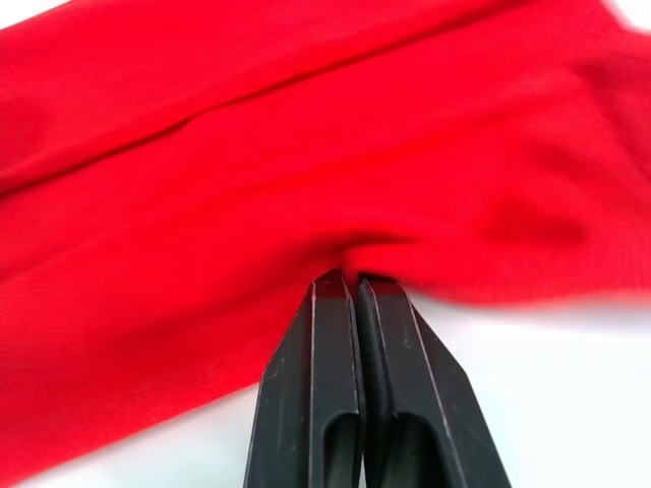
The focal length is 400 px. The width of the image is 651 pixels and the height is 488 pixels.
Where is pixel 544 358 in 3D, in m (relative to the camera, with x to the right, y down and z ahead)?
(0.046, 0.025, 0.083)

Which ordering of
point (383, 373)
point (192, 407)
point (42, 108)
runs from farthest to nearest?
point (42, 108)
point (192, 407)
point (383, 373)

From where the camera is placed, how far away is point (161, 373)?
9.4 centimetres

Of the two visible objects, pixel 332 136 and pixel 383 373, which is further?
pixel 332 136

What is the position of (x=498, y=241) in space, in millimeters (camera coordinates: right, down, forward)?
(38, 0, 88)

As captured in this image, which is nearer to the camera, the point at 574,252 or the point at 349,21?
the point at 574,252

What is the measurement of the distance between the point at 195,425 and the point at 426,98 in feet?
0.330

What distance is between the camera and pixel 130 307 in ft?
0.317

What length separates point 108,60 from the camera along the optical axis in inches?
5.32

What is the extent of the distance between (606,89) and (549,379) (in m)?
0.070

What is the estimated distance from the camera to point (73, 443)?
92mm

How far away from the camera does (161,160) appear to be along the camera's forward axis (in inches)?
4.65

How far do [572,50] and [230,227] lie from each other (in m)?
0.098

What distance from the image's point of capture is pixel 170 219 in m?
0.106

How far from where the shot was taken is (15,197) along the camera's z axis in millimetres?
124

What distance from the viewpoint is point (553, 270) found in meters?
0.082

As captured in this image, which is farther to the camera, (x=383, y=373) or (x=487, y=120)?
(x=487, y=120)

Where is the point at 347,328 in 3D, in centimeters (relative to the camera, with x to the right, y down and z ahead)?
(0.4, 1.5, 6.8)

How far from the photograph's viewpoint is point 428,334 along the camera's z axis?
2.68 inches

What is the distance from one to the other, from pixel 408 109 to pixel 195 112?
0.207ft

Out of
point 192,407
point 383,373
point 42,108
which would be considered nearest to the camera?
point 383,373

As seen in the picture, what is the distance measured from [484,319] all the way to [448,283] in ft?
0.039

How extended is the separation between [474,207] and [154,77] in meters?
0.108
